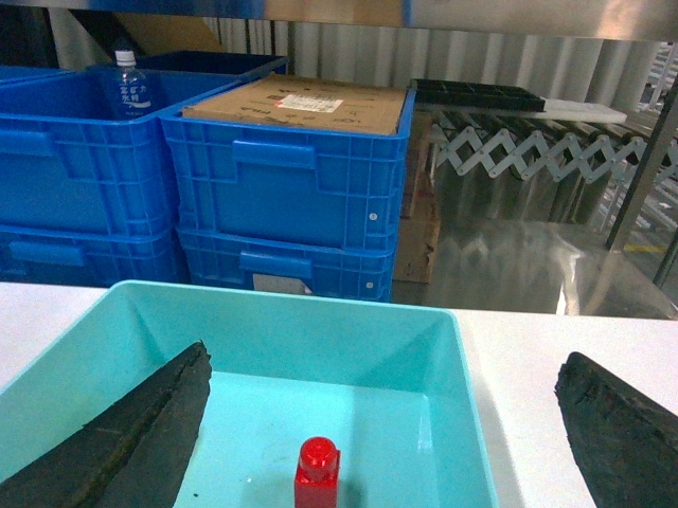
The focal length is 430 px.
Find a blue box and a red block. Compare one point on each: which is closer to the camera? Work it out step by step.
Blue box: at (424, 370), depth: about 41.1 cm
Red block: at (317, 476), depth: about 29.8 cm
Comparison: 29.8 < 41.1
Closer to the camera: red block
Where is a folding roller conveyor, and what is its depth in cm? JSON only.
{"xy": [518, 153], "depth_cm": 142.0}
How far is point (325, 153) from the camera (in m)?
0.524
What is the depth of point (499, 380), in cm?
45.1
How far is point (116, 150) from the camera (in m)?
0.525
